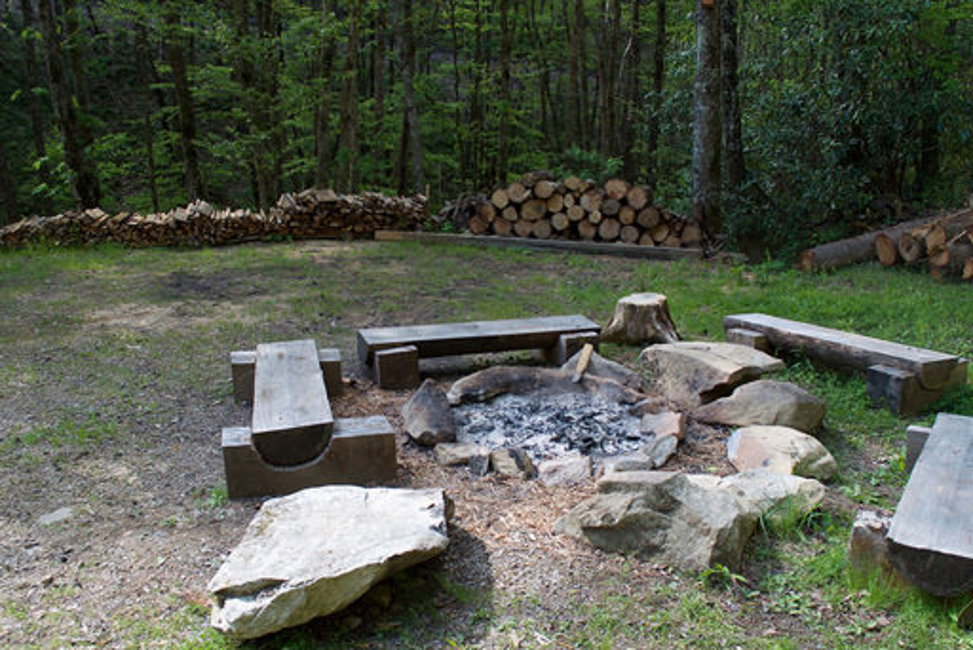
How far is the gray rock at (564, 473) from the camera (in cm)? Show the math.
Opposite edges: (537, 477), (592, 466)
Real size ≈ 28.9 cm
Apparent size = √((592 - 537)² + (477 - 466)²) = 56 px
Focal length ≈ 700 px
Depth = focal length · real size / apparent size = 700 · 28.9 / 56 = 361.2 cm
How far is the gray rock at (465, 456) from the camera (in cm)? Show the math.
Opposite edges: (434, 454), (490, 455)
Real size ≈ 30.2 cm
Apparent size = √((490 - 434)² + (455 - 454)²) = 56 px
Depth = focal length · real size / apparent size = 700 · 30.2 / 56 = 377.5 cm
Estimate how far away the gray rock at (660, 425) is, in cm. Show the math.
Opposite edges: (641, 422), (686, 427)
Real size ≈ 26.4 cm
Apparent size = √((686 - 641)² + (427 - 422)²) = 45 px
Depth = focal length · real size / apparent size = 700 · 26.4 / 45 = 410.7 cm
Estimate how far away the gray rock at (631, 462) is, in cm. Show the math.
Opposite edges: (602, 465), (653, 460)
Real size ≈ 26.8 cm
Apparent size = √((653 - 602)² + (465 - 460)²) = 51 px
Depth = focal length · real size / apparent size = 700 · 26.8 / 51 = 367.8 cm
